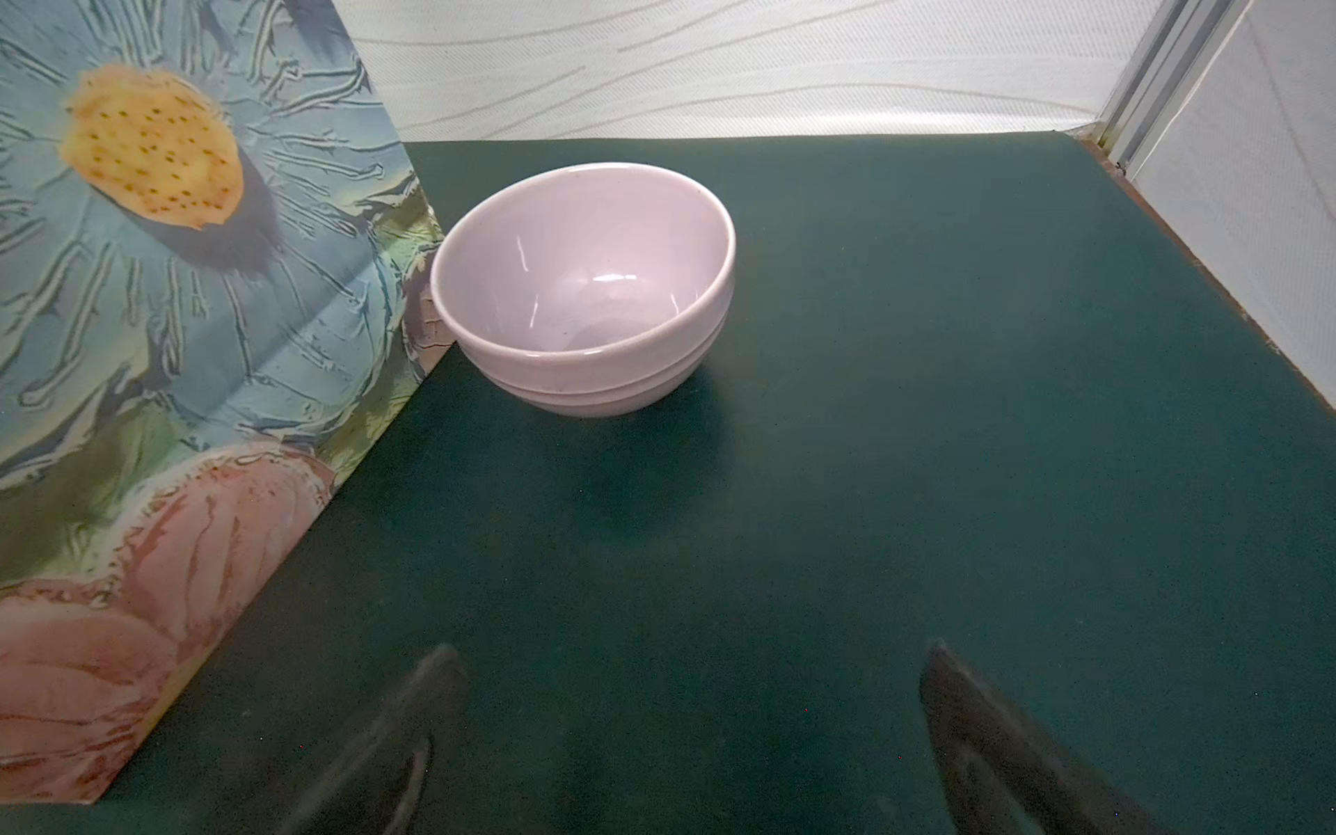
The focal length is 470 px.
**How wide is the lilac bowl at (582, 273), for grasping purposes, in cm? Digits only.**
10.9

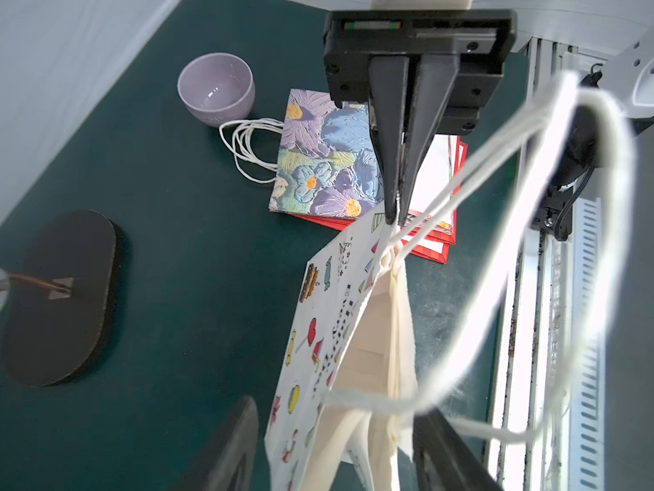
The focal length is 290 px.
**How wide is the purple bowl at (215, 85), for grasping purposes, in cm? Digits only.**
11.3

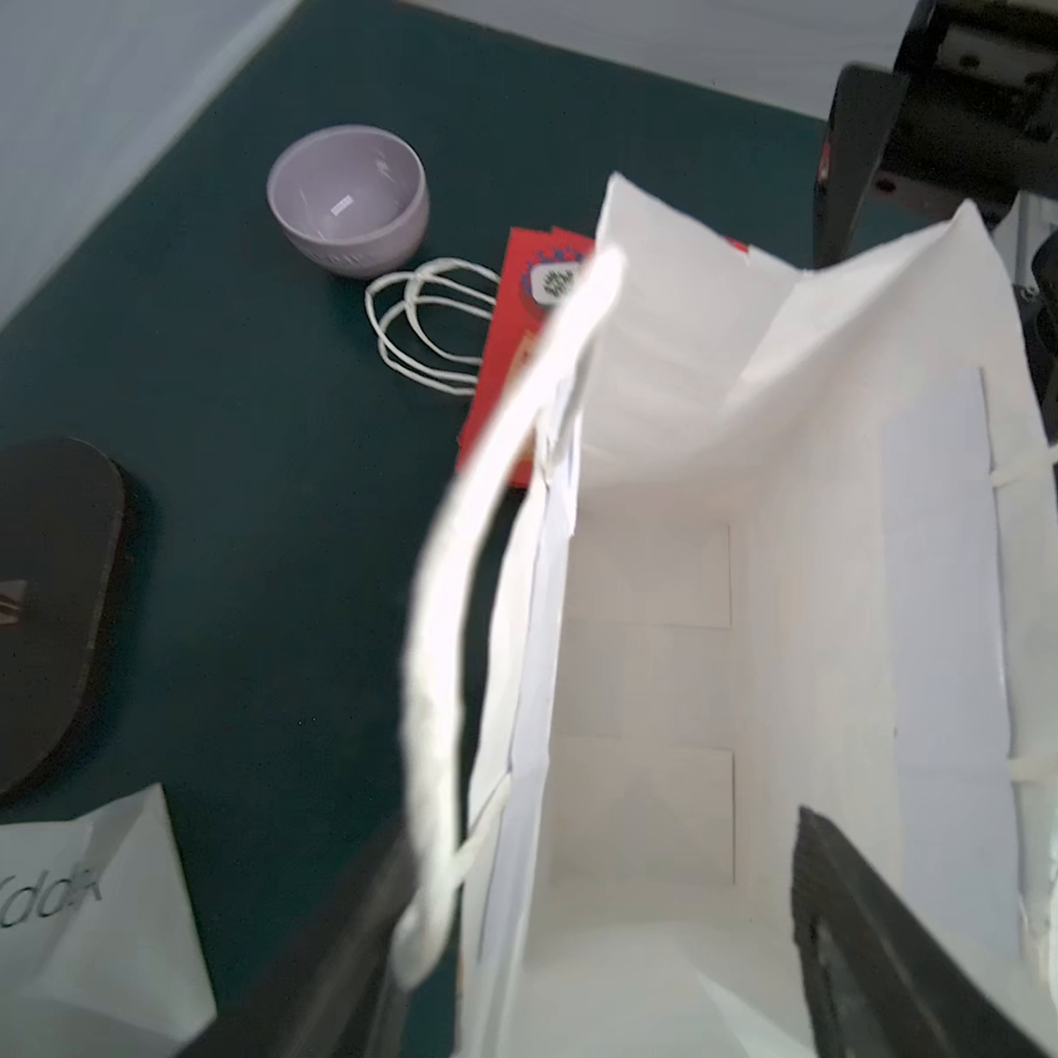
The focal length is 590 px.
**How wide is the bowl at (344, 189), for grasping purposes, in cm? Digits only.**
11.2

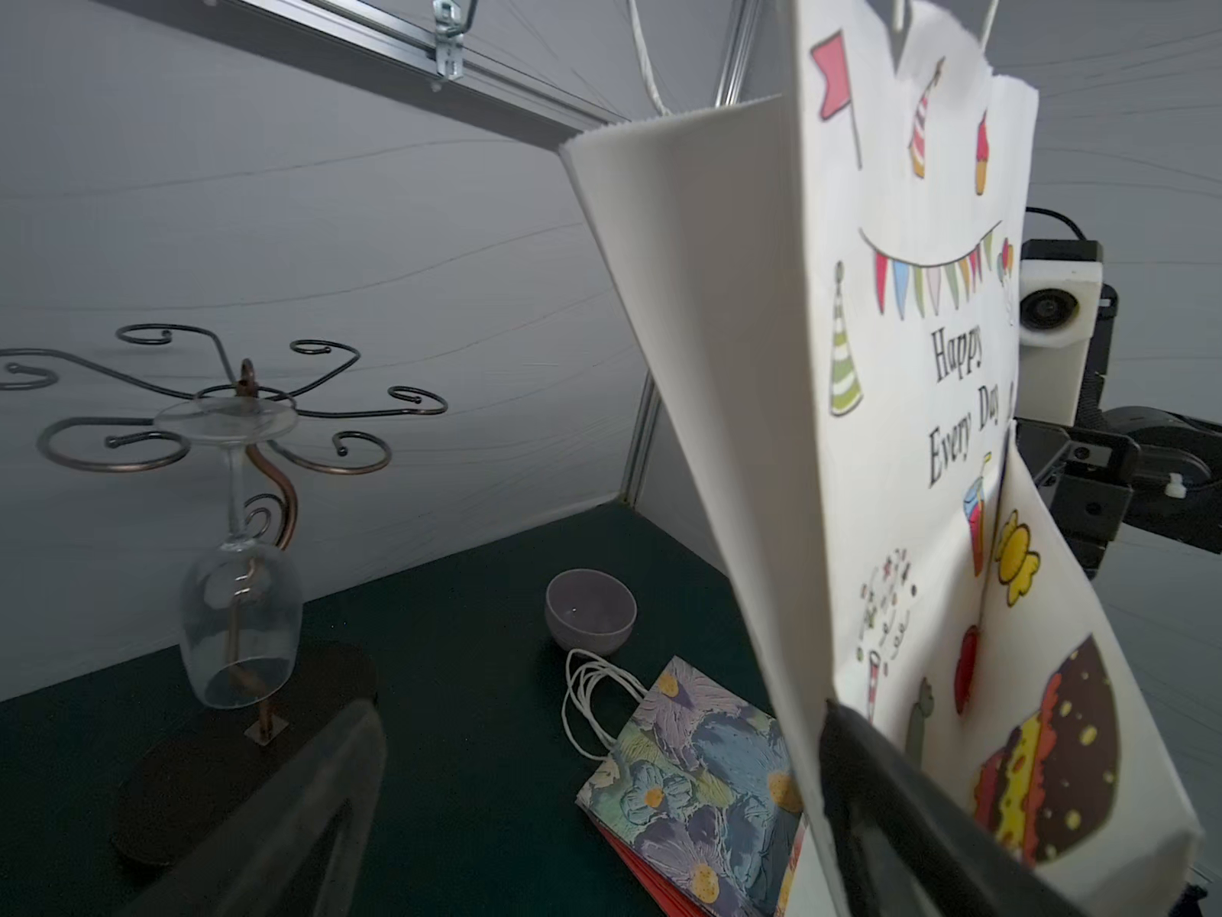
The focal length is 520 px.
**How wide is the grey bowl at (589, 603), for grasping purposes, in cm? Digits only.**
11.2

